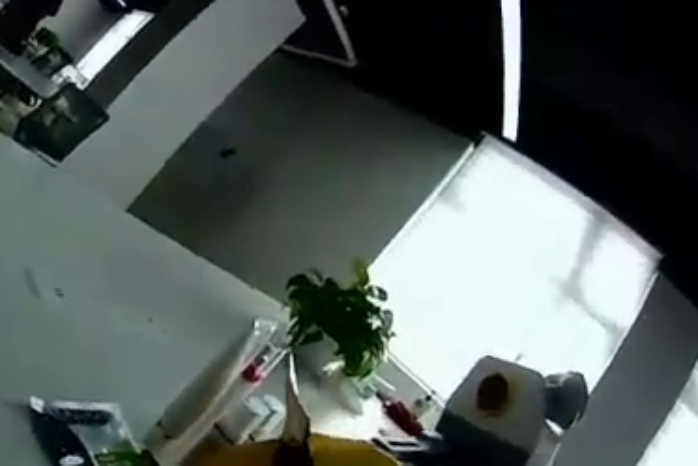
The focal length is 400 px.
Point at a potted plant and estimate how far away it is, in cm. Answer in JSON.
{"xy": [341, 320], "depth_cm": 112.8}
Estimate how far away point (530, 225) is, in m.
2.458
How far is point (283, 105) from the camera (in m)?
3.584
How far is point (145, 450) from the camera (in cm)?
34.0
